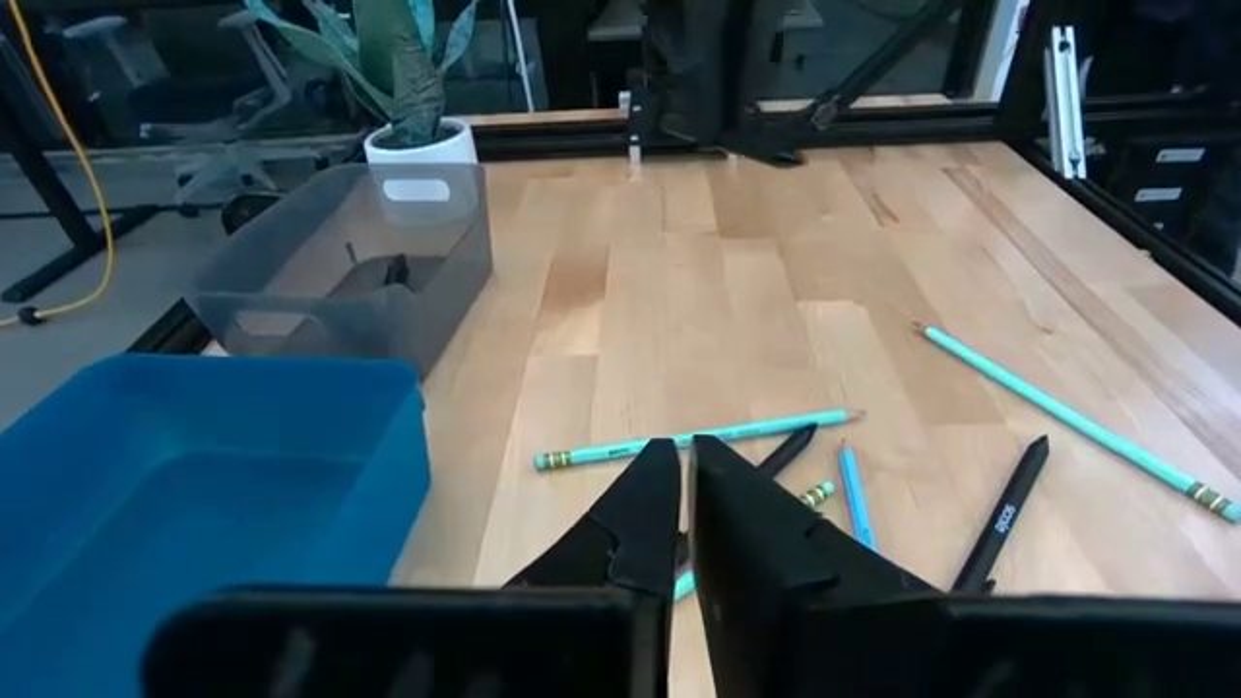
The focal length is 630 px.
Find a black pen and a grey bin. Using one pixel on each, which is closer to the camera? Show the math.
Black pen: pixel (1001, 520), depth ≈ 29.2 cm
Grey bin: pixel (351, 272), depth ≈ 51.9 cm
Compare the depths: 29.2 < 51.9
Closer to the camera: black pen
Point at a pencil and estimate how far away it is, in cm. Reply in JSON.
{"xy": [1110, 439], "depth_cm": 33.1}
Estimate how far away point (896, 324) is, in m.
0.430
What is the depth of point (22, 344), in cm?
194.0
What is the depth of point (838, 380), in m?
0.388
